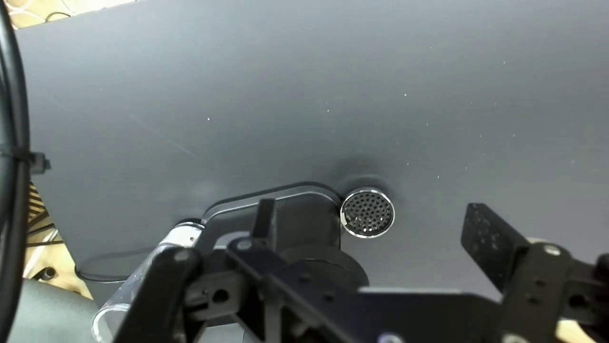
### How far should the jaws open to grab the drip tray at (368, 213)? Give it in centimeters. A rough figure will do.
About 9 cm.

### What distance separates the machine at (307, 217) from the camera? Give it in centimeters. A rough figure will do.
About 54 cm.

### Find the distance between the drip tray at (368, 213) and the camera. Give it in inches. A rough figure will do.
About 23 in.

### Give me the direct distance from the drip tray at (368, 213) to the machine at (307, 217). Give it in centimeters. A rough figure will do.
About 11 cm.

